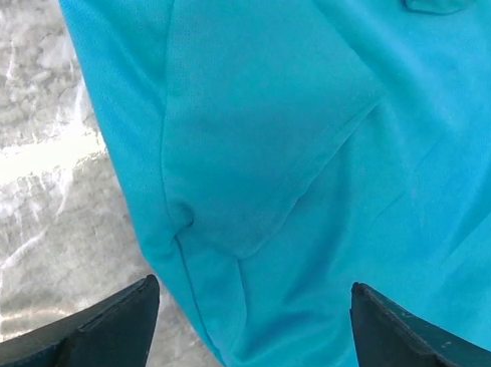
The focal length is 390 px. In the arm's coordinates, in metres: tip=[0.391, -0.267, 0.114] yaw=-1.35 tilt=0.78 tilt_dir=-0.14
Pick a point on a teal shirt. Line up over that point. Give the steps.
Teal shirt: pixel (305, 149)
Spot straight below the gripper: (211, 248)
Error right in the image ≈ 0.059 m
Error up in the image ≈ 0.059 m
Image right, in the arm's axes = (cos(yaw), sin(yaw)) = (cos(-1.35), sin(-1.35)) = (0.219, -0.976)
Image up, in the arm's axes = (-sin(yaw), cos(yaw)) = (0.976, 0.219)
Move = error right × image right + error up × image up = 0.059 × (0.219, -0.976) + 0.059 × (0.976, 0.219) = (0.071, -0.045) m
Goal = tip + move = (0.391, -0.267) + (0.071, -0.045) = (0.462, -0.312) m
Length of the move = √(0.071² + (-0.045)²) = 0.084 m
Lined up before the move (within 0.02 m)? 0.084 ≥ 0.02, so no
